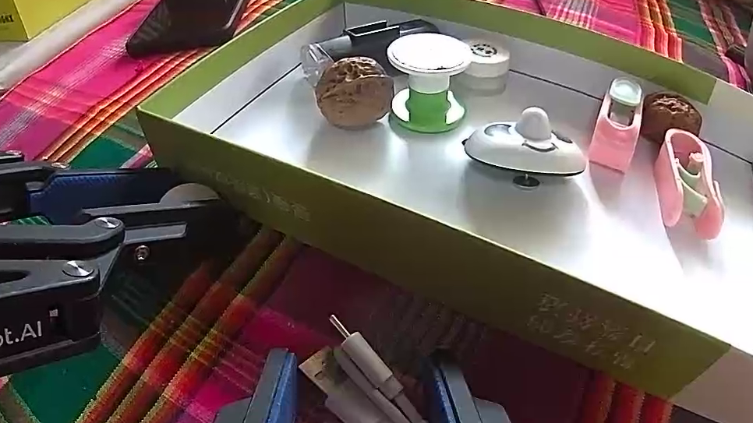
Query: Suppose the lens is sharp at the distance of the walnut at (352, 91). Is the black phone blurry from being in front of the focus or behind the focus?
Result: behind the focus
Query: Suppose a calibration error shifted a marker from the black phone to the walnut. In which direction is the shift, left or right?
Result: right
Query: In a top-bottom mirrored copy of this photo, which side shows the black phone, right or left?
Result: left
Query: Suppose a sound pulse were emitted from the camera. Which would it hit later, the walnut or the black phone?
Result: the black phone
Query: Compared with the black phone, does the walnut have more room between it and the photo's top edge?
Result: yes
